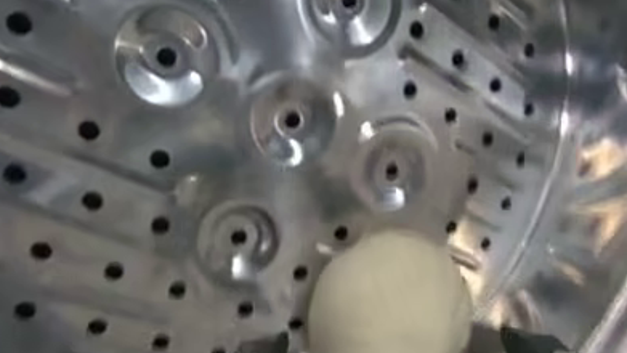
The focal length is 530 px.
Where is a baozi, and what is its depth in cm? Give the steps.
Pixel: (387, 308)
Edge pixels: (308, 309), (472, 309)
Apparent size = 472 - 308 = 164 px
True size ≈ 7.8 cm
Distance from the camera = focal length × true size / apparent size = 530 × 7.8 / 164 = 25.2 cm
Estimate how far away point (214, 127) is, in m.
0.196
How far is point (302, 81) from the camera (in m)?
0.205
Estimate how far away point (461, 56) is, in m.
0.236
